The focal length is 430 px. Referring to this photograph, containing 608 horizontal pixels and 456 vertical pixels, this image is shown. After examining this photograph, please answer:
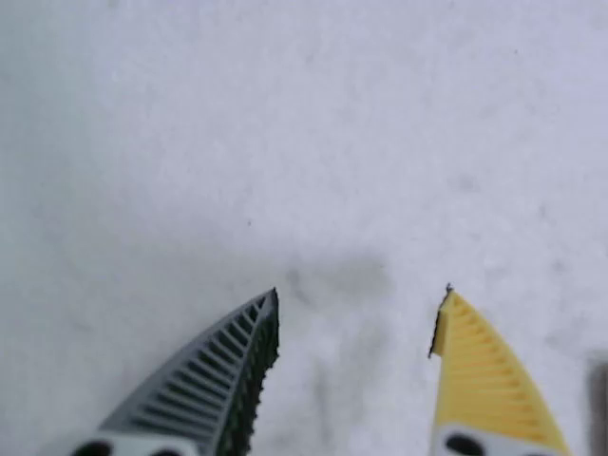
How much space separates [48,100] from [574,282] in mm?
186

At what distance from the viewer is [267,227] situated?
5.65 inches

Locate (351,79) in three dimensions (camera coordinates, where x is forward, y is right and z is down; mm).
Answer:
(146, 16, -51)

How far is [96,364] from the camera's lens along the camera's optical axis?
141 millimetres

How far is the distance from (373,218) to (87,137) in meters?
0.100

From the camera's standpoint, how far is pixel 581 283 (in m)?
0.142

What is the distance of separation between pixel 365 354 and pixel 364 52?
0.333ft

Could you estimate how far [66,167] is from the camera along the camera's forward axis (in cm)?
14.4

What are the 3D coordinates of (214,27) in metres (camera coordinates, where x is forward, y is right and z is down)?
(0.147, -0.030, -0.069)

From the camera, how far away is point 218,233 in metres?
0.143

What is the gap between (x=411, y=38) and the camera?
146mm

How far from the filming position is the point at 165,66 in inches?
5.76

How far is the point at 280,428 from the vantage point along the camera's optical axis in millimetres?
140

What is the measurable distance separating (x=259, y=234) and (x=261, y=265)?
10mm

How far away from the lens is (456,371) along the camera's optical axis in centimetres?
10.1

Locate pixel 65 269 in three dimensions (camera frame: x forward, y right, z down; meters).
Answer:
(0.142, -0.079, 0.013)

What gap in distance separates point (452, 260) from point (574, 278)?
40mm

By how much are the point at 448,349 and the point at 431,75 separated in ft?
0.298
